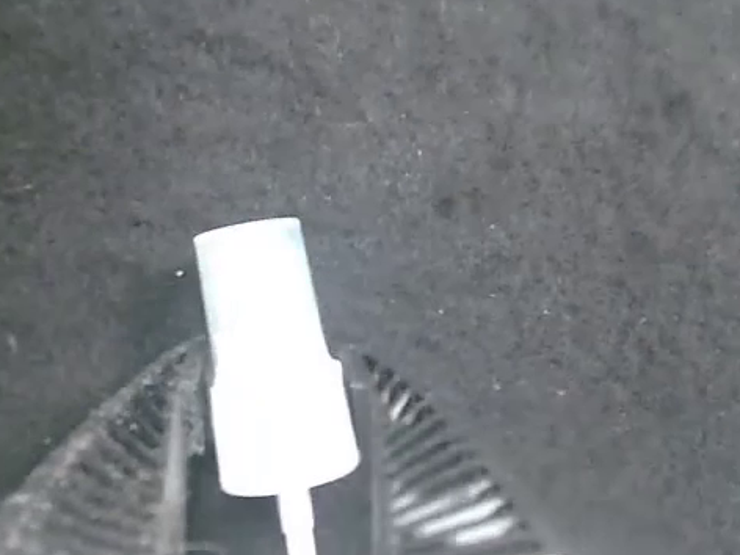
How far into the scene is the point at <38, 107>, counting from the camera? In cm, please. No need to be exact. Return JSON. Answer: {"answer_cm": 13}
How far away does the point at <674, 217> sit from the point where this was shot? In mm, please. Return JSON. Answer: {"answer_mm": 193}
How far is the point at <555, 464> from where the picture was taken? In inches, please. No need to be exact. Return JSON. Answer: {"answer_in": 7}
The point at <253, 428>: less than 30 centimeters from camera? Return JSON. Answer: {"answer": true}
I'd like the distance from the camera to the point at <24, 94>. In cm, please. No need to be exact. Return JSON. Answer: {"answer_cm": 13}
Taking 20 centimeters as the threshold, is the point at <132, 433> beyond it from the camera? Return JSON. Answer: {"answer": false}
